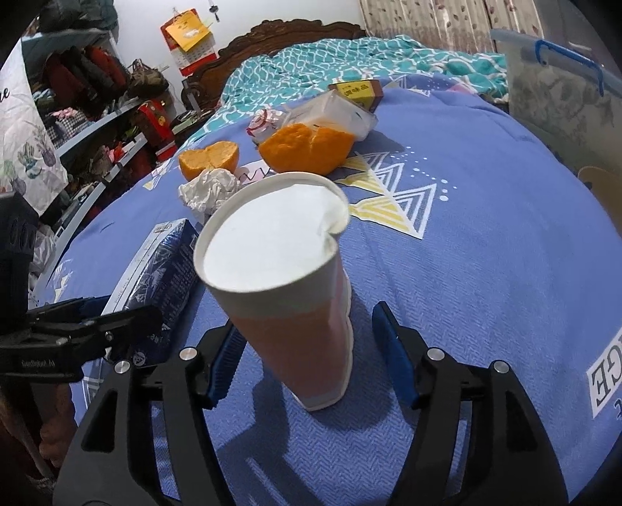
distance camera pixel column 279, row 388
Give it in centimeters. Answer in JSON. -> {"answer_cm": 11.3}
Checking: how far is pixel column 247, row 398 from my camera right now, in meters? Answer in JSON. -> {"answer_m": 0.113}
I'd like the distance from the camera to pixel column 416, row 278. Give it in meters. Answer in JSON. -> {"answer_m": 0.135}
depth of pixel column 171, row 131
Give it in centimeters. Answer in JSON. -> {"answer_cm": 163.1}
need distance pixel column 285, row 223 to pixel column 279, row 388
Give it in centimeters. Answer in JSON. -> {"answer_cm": 9.4}
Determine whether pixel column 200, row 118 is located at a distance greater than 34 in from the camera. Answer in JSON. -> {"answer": true}
